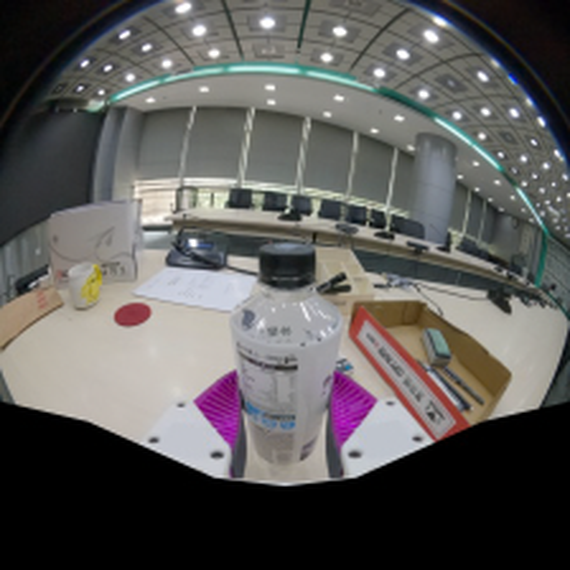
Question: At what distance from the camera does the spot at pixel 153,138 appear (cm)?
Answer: It's roughly 373.5cm from the lens.

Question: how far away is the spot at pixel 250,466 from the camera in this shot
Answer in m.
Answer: I'd estimate 0.171m.

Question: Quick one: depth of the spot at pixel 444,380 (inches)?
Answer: The depth is 11.9in.

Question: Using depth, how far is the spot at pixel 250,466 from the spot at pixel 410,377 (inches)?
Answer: Approximately 9.9in.

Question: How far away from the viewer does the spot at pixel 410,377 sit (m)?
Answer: 0.271m from the camera.

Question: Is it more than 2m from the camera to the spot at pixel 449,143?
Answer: Yep

